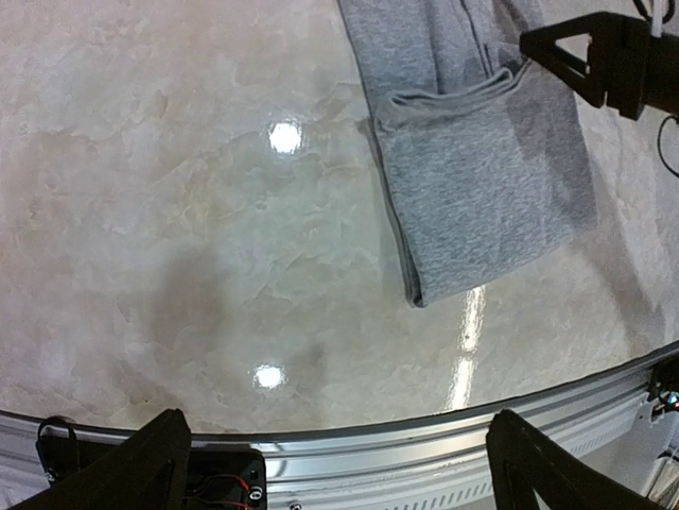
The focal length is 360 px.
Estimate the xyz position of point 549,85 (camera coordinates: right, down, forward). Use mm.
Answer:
(199, -153, 274)

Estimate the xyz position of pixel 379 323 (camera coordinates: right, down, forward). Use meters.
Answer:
(0.032, 0.055, 0.264)

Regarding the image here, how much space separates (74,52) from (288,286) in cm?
23.2

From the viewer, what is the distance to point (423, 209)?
246 mm

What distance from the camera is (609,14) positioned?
14.7 centimetres

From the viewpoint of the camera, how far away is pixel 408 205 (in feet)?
0.795

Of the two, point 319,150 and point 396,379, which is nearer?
point 319,150

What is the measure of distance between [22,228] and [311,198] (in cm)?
21.3

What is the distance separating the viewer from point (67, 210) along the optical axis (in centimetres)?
19.8

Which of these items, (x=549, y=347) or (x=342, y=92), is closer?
(x=342, y=92)

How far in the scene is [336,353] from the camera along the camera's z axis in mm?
259

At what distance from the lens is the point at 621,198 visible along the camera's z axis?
327 mm

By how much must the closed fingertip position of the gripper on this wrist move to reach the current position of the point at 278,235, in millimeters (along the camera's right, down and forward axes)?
(-39, -62, 145)

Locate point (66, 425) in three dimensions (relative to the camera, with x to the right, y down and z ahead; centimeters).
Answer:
(-21.6, 14.0, 20.9)

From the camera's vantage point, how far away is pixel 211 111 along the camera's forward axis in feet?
0.707

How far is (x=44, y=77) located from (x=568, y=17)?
48.9 centimetres

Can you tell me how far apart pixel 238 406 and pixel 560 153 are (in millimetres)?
348

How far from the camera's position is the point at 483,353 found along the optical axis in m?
0.294

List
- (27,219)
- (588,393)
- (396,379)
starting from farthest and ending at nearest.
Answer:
(588,393) → (396,379) → (27,219)

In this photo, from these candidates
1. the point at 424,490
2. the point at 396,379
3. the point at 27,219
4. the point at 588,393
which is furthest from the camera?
the point at 588,393

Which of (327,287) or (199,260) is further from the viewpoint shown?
(327,287)

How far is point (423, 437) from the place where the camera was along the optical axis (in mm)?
291

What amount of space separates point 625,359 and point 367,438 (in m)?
0.384

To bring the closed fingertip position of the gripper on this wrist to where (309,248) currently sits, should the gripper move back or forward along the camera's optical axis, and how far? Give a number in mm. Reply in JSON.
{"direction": "forward", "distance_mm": 151}

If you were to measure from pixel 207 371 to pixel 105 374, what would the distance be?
0.080m

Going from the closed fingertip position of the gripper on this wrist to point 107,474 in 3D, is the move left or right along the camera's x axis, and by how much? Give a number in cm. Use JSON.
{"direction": "left", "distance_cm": 4.9}

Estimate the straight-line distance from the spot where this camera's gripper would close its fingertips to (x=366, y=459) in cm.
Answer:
22.8
